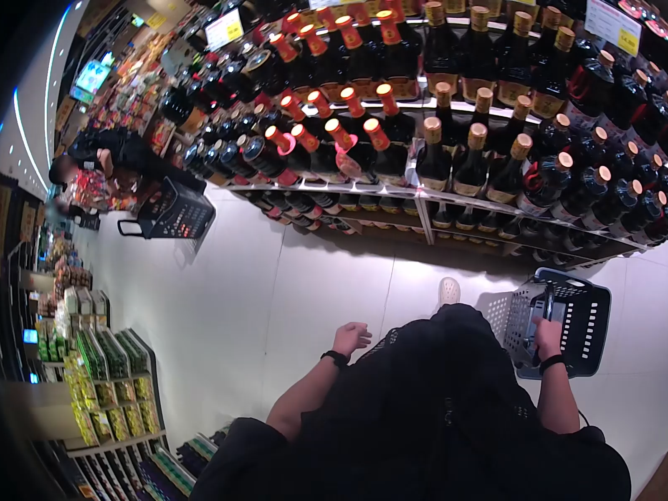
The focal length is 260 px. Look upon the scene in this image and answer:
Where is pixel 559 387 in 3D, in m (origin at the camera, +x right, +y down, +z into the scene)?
(0.420, 0.267, 0.299)

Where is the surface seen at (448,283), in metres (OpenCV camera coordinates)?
(0.603, 0.176, 1.271)

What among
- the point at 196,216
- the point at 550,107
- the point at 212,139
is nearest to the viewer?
the point at 550,107

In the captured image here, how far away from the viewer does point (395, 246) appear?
1.47 metres

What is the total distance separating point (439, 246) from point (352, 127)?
2.882 feet

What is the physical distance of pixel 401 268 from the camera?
4.776 feet

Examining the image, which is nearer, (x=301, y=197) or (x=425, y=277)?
(x=301, y=197)

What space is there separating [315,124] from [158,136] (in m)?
2.46

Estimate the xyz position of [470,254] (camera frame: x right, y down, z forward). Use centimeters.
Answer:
(72.3, 1.8, 124.6)

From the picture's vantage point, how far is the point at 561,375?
0.32 metres

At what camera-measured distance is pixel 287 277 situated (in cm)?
177.0

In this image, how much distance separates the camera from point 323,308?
1653mm

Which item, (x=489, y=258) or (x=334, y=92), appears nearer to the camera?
(x=334, y=92)

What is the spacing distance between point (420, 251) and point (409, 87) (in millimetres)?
1022

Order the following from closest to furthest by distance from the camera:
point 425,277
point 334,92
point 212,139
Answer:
point 334,92, point 212,139, point 425,277

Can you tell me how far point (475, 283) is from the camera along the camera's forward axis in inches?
49.71

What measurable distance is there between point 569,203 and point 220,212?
96.26 inches

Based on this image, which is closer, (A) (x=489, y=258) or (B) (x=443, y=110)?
(B) (x=443, y=110)

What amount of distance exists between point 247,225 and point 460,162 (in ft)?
6.00

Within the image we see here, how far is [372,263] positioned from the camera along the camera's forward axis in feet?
5.02

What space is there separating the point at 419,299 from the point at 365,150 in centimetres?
106.9

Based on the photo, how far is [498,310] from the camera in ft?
3.88

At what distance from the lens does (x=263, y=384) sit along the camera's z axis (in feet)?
5.70
